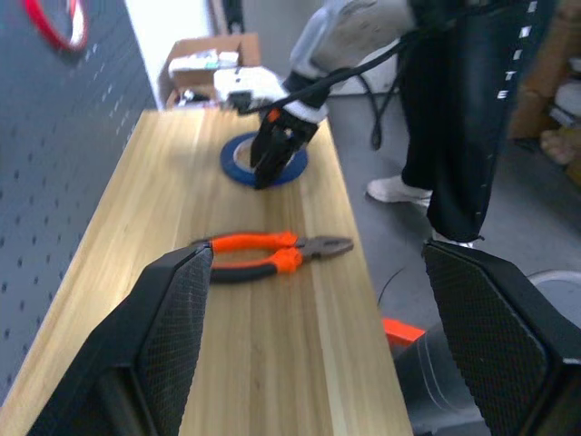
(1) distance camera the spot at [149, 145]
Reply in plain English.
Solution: The distance between the lens and the spot at [149, 145] is 50.6 centimetres.
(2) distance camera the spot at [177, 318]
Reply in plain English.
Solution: The distance between the lens and the spot at [177, 318] is 7.3 centimetres.
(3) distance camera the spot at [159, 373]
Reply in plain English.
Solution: The distance between the lens and the spot at [159, 373] is 6.4 centimetres.
